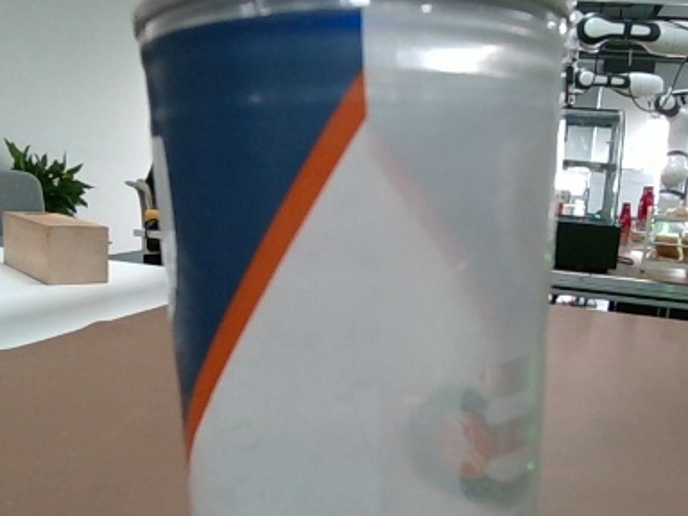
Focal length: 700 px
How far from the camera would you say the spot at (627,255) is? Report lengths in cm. 206.4 centimeters.
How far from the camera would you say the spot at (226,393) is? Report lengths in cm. 10.0 centimeters.
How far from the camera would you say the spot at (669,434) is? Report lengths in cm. 55.4 centimeters.
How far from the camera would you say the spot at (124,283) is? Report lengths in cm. 116.7 centimeters.
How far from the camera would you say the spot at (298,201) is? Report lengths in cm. 9.2 centimeters.
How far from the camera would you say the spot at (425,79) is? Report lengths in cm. 8.8 centimeters.
